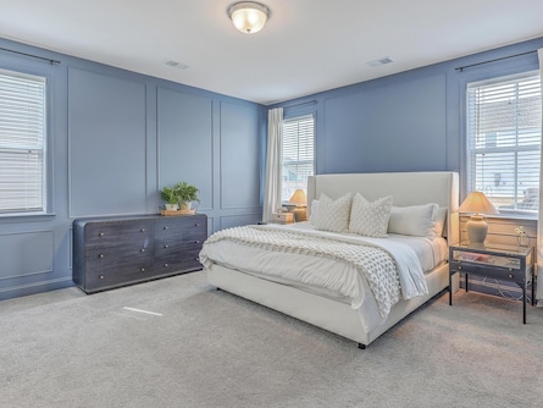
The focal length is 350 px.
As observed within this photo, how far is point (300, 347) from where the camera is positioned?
2.64 m

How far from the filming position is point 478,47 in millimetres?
3667

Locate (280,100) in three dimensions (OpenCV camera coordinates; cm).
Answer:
(14, -183, 598)

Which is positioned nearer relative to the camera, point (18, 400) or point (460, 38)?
point (18, 400)

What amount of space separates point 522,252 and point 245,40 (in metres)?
3.36

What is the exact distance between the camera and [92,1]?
8.93ft

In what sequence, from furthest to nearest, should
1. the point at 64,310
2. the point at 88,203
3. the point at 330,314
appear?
the point at 88,203
the point at 64,310
the point at 330,314

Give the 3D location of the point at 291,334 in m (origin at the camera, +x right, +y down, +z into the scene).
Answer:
(0.15, 1.04, 2.85)

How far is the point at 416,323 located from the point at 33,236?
4.01m

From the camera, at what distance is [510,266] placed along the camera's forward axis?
3129 millimetres

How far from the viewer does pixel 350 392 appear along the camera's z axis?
2102 millimetres

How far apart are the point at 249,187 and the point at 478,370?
14.4 ft

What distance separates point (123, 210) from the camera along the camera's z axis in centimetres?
455

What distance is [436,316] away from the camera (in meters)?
3.20

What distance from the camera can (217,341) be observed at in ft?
8.94

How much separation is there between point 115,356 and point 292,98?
15.1 ft

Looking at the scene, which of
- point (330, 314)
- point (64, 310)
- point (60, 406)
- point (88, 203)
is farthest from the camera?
point (88, 203)

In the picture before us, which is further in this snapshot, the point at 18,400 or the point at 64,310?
the point at 64,310

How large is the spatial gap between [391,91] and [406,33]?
4.17 feet

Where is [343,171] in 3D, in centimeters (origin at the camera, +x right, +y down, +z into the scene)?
(107, -50, 515)

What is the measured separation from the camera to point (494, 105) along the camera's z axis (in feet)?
12.5

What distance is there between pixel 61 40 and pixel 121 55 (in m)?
0.61
